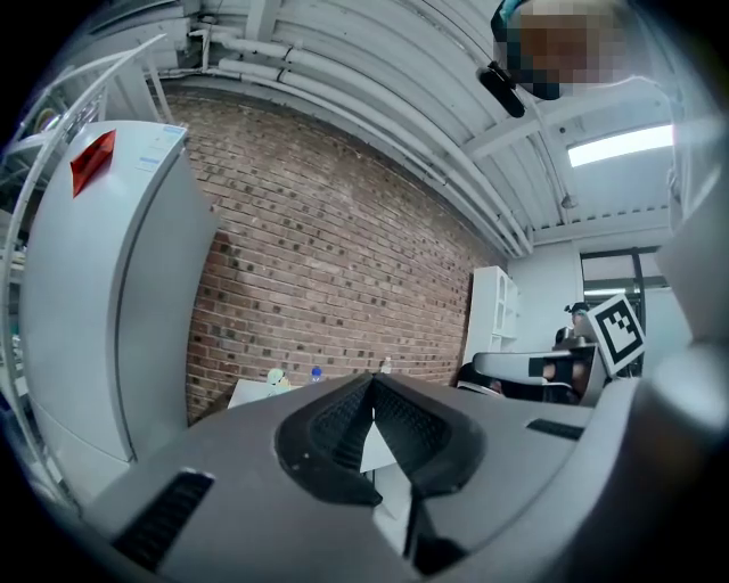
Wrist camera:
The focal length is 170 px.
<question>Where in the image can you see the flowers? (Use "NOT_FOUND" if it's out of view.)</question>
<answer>NOT_FOUND</answer>
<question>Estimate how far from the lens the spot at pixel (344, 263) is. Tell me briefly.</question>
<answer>Estimated at 40.5 inches.</answer>
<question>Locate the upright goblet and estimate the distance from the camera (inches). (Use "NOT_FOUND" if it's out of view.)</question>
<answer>NOT_FOUND</answer>
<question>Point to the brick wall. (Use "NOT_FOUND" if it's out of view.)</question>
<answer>(341, 263)</answer>
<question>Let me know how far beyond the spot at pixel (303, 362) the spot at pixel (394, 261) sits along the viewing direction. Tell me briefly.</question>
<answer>Estimated 12.8 inches.</answer>
